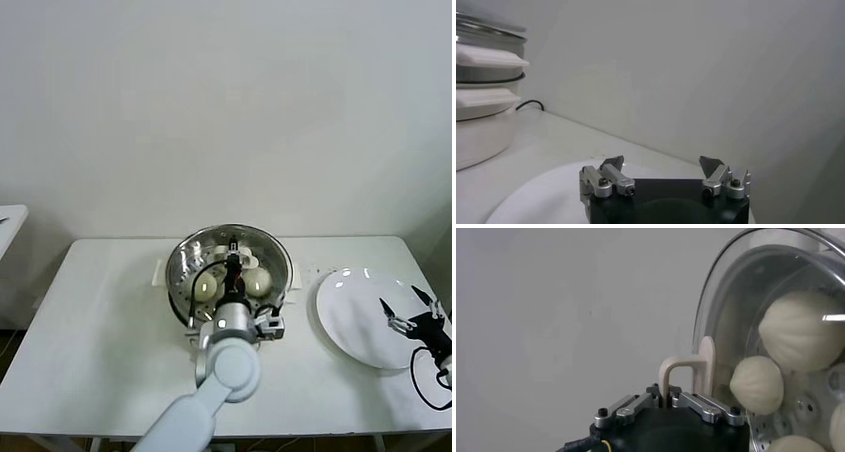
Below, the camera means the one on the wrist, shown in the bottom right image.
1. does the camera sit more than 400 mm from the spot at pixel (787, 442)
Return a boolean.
false
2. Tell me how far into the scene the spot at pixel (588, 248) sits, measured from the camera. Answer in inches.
roughly 19.4 in
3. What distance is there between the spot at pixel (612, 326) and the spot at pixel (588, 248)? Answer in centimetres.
roughly 19.8 cm
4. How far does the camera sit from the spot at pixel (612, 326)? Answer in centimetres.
roughly 50.9 cm
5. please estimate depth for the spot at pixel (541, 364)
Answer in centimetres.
roughly 52.1 cm
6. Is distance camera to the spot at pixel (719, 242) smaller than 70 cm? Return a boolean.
true
